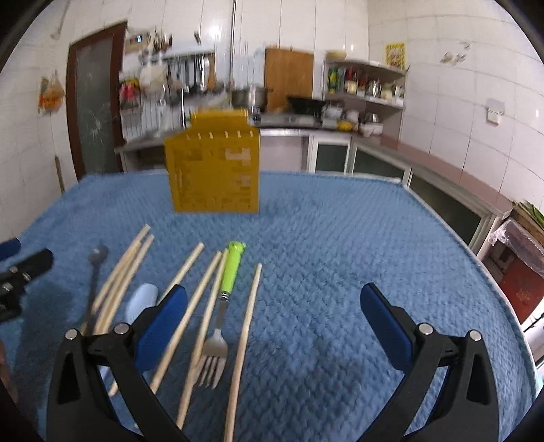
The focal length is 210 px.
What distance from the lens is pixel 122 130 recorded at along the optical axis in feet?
4.219

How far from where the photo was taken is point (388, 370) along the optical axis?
0.436 feet

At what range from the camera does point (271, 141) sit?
121.2cm

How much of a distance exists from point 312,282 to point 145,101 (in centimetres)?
178.9

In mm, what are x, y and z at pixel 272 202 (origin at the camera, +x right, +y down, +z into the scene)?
(0, -39, 383)

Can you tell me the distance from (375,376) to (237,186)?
309 millimetres

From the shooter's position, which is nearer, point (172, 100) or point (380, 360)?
point (380, 360)

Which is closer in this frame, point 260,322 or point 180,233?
point 260,322

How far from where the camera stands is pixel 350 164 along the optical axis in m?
1.347

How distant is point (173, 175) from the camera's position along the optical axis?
307mm

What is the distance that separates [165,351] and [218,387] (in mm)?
58

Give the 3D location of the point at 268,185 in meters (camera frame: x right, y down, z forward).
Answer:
(-0.008, -0.083, 0.451)

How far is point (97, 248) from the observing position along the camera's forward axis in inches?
8.86

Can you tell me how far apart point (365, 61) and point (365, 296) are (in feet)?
5.942

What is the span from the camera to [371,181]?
1.689 ft

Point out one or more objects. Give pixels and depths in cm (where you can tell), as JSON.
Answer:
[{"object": "blue cloth", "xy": [340, 238], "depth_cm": 30.0}, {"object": "yellow slotted utensil holder", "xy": [214, 170], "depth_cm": 30.7}, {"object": "green-handled fork", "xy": [231, 268], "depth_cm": 23.2}, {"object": "red bin", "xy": [520, 282]}, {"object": "grey spoon", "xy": [97, 258], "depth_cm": 21.8}, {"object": "white spoon", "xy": [141, 299], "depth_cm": 17.8}]

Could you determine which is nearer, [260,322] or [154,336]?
[154,336]

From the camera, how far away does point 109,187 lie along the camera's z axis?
1.436 feet
